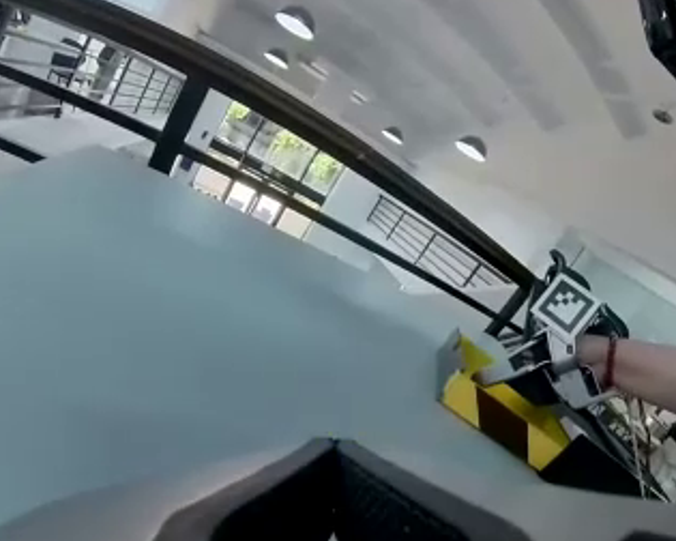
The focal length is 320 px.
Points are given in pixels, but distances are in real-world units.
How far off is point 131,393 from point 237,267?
24.7cm

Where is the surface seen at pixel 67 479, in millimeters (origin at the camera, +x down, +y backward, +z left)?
(94, -104, 123)

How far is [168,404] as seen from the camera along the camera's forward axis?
17.6cm

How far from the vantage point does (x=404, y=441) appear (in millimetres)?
272

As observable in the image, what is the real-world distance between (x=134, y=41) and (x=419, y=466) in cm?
91.1

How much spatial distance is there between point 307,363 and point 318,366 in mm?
14

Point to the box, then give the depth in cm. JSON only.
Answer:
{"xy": [505, 408], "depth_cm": 34.9}

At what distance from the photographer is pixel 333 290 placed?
1.711ft

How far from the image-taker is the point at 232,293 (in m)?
0.338

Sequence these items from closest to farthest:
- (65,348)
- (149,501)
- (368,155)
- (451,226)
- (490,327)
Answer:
(149,501) < (65,348) < (368,155) < (451,226) < (490,327)

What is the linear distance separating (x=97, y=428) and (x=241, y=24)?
690.2 centimetres

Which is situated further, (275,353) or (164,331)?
(275,353)

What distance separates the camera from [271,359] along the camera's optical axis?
275 mm

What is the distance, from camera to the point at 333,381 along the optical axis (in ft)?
0.981

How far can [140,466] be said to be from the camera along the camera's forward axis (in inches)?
5.20

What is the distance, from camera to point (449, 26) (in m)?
3.728

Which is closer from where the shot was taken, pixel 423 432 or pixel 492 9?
pixel 423 432

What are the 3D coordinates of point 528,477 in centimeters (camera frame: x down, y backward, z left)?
(25.3, -32.3, -23.8)
